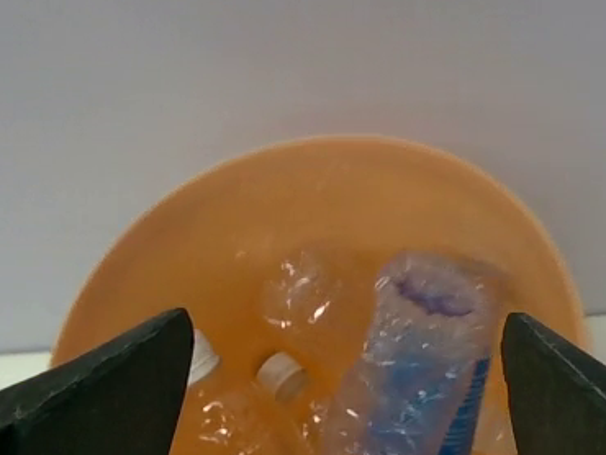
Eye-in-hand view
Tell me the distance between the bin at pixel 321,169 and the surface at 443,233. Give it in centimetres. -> Looks like 7.0 cm.
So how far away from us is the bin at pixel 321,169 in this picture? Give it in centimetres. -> Its depth is about 33.3 cm.
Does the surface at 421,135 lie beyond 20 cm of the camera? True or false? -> true
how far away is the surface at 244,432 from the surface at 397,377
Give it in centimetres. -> 10.2 cm
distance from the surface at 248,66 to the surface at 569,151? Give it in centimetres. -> About 17.8 cm.
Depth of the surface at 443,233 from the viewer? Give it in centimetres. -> The depth is 32.2 cm.
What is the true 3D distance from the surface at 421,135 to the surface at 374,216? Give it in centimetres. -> 5.1 cm
